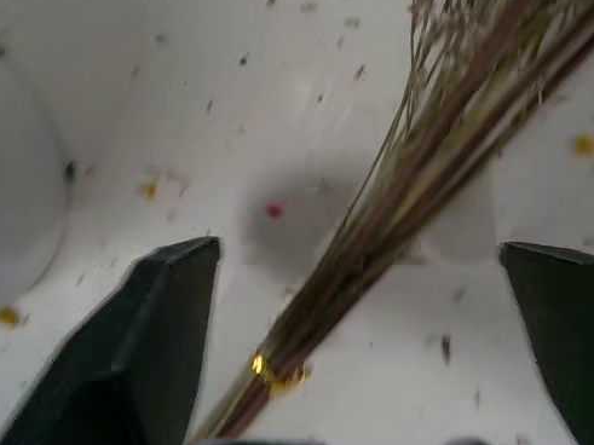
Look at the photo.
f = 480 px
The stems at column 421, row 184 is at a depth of 100 millimeters.
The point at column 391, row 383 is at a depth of 118 millimeters.
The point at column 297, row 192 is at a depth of 120 millimeters.
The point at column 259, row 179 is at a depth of 121 millimeters.
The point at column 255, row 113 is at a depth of 120 millimeters.
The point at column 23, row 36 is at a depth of 126 millimeters.
